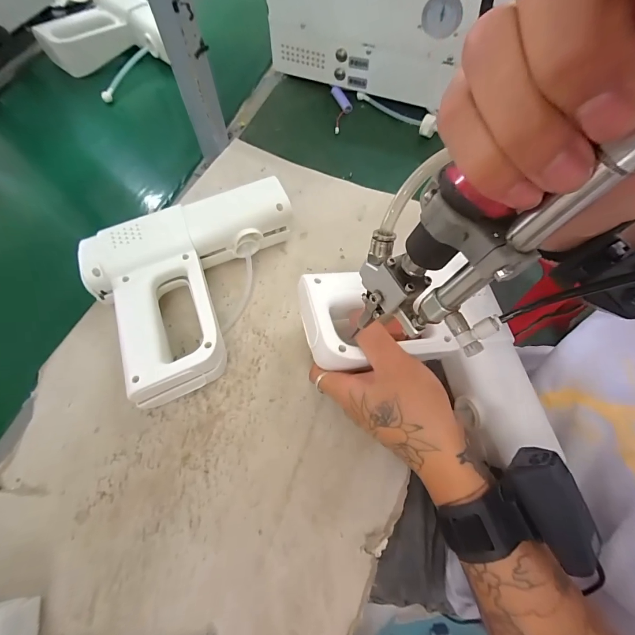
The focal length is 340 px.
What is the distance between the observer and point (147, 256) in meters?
0.322

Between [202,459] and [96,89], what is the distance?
0.696 meters

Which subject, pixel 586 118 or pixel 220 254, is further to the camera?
pixel 220 254

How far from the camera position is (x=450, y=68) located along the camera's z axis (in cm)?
44.1

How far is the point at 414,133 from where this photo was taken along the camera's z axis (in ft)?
1.581

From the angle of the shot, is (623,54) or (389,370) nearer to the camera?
(623,54)

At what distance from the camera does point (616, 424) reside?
27.3cm

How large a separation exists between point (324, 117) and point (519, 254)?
46.2cm

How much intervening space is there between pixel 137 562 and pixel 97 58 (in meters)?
0.728

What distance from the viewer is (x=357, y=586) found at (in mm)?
271

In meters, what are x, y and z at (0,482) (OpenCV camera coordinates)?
(-0.269, 0.141, 0.289)

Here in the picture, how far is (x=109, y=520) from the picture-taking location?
29.0cm

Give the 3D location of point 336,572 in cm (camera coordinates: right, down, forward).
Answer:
(1.5, 20.7, 27.6)

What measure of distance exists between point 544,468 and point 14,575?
0.402 m

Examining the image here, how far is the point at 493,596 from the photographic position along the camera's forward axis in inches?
8.36

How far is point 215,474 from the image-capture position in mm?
306

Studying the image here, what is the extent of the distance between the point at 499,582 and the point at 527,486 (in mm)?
63

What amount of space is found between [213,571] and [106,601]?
8.5cm

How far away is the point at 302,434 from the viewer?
320 millimetres

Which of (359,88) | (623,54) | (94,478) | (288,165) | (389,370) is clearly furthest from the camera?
(359,88)

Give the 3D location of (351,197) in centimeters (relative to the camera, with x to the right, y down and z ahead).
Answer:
(4.3, -15.2, 43.2)

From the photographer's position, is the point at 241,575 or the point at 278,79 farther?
the point at 278,79

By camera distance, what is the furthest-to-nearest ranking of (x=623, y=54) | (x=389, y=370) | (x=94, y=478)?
(x=94, y=478) → (x=389, y=370) → (x=623, y=54)
